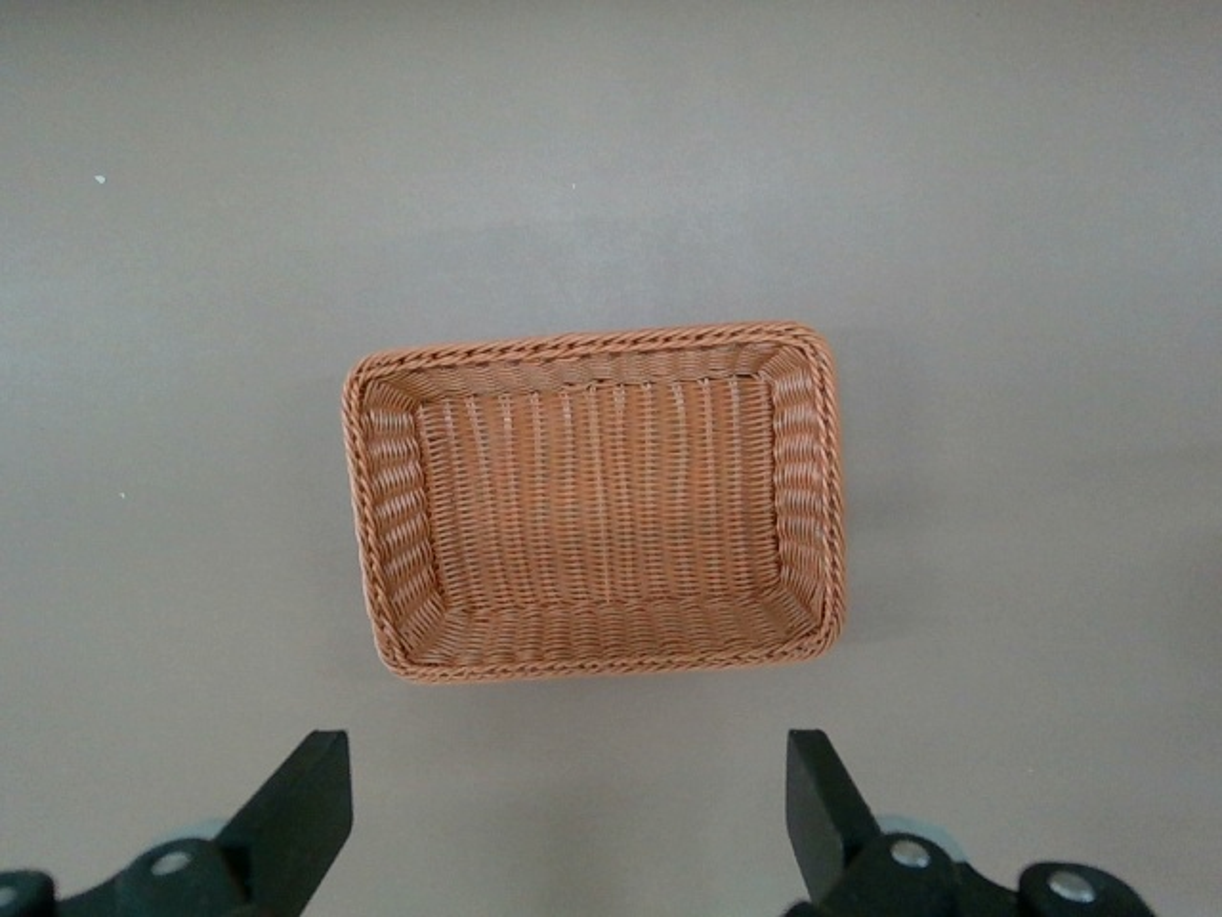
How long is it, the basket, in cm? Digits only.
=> 34.1
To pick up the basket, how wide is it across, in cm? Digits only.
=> 24.0
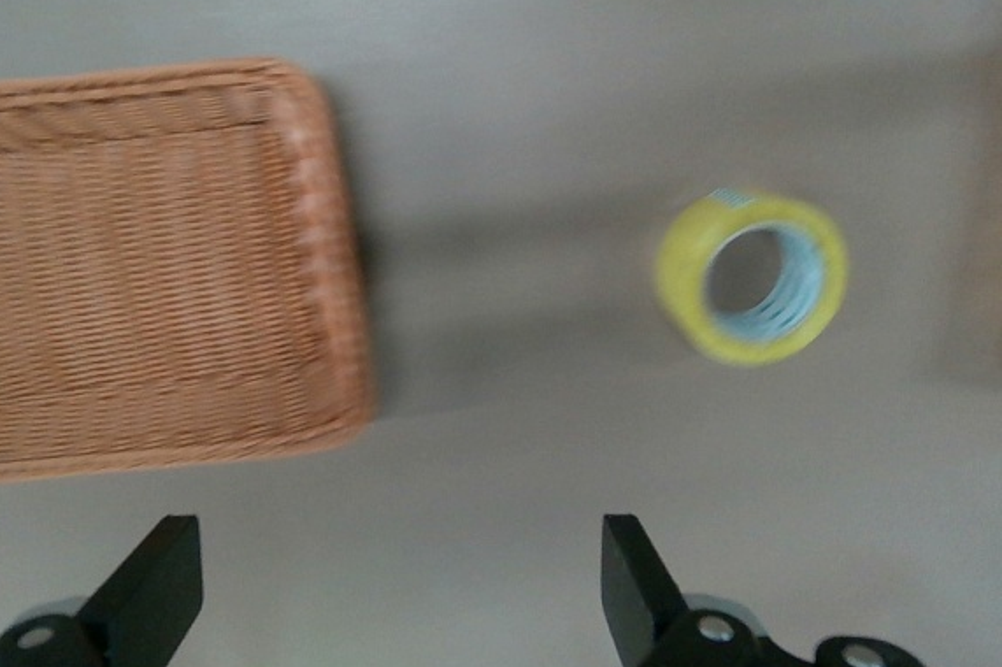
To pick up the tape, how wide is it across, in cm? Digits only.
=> 11.9
